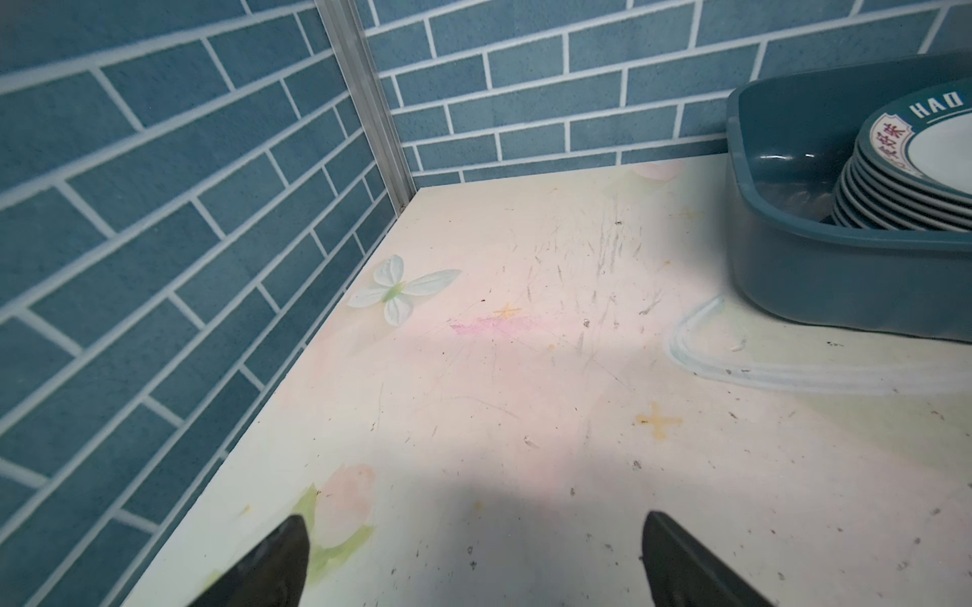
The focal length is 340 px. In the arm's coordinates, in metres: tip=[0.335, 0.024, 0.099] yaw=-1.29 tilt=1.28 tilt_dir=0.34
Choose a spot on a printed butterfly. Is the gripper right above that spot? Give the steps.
Printed butterfly: pixel (400, 286)
Spot straight below the gripper: (509, 604)
Gap right in the picture ≈ -0.092 m
Gap up in the picture ≈ 0.252 m
Picture right, in the arm's axes = (cos(yaw), sin(yaw)) = (cos(-1.29), sin(-1.29)) = (0.277, -0.961)
Picture up, in the arm's axes = (-sin(yaw), cos(yaw)) = (0.961, 0.277)
Move = gap right · picture right + gap up · picture up = -0.092 · (0.277, -0.961) + 0.252 · (0.961, 0.277) = (0.217, 0.158) m
Goal = tip + move = (0.335, 0.024) + (0.217, 0.158) = (0.552, 0.182) m
Distance to move = √(0.217² + 0.158²) = 0.268 m
Lined up (within 0.02 m)? 0.268 ≥ 0.02, so no
